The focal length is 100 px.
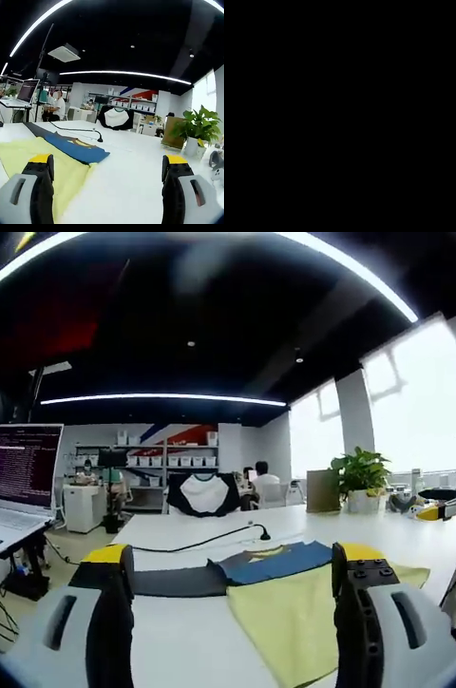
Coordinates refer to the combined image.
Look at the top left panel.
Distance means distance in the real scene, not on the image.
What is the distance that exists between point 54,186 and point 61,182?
0.090 ft

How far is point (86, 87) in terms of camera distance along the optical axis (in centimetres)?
579.4

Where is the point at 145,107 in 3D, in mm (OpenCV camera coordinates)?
(1724, -255, 4959)

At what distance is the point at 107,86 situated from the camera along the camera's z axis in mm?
5529

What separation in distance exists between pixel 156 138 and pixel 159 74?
347.0 cm

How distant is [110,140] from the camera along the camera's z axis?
2.234 feet

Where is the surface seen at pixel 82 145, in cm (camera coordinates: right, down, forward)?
(-15.2, 17.3, 46.4)

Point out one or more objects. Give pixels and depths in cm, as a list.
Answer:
- garment (68,168): 25.3 cm

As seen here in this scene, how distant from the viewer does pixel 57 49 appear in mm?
2265

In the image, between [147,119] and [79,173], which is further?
[147,119]

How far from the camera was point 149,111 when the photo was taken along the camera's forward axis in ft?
15.959

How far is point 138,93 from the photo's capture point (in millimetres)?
5229

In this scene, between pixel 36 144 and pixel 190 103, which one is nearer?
pixel 36 144

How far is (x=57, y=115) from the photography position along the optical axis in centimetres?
219.4

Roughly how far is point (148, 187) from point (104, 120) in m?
1.059

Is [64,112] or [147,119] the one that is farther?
[147,119]

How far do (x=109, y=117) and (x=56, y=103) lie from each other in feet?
5.475

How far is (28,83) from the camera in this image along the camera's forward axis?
69.4cm
